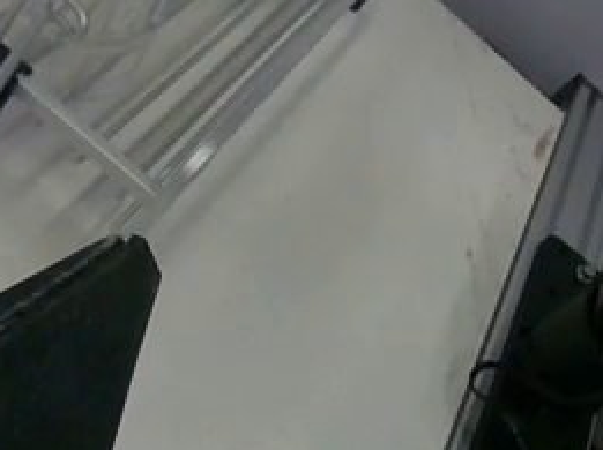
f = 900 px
In camera coordinates, the point at 523,100 has a depth of 69.3 centimetres.
From the viewpoint of this photo, the point at 361,84 is 60.5 centimetres away.
The depth of the point at 192,192 is 49.8 centimetres.
The distance from the camera to the point at 433,222 is 57.7 centimetres.
Between the point at 433,222 and the point at 192,192, the distance is 16.3 centimetres.
